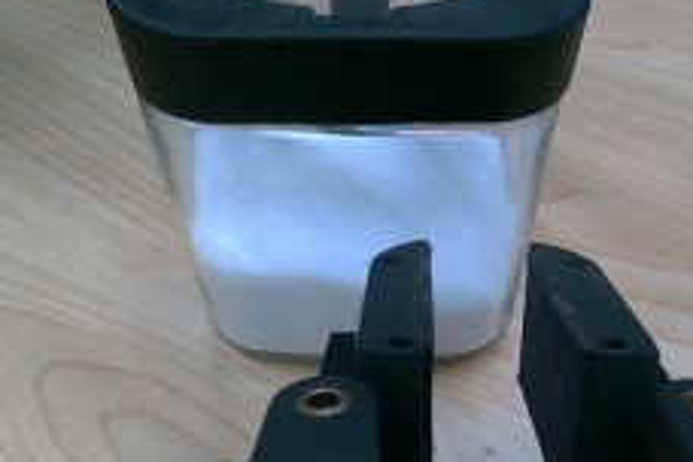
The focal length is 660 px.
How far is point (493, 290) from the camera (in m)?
0.14
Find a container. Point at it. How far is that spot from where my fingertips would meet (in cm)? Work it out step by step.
Where the fingertips would meet: pixel (476, 315), depth ≈ 11.2 cm
Container: pixel (351, 41), depth ≈ 9.0 cm
Ahead = object depth − fingertip depth = 9.0 − 11.2 = -2.2 cm
Right of the fingertips ≈ -1.9 cm
Down from the fingertips ≈ -3.9 cm
Distance = √(ahead² + right² + down²) = √((-2.2)² + (-1.9)² + (-3.9)²) = 4.9 cm
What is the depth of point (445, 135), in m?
0.10
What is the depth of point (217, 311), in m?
0.14
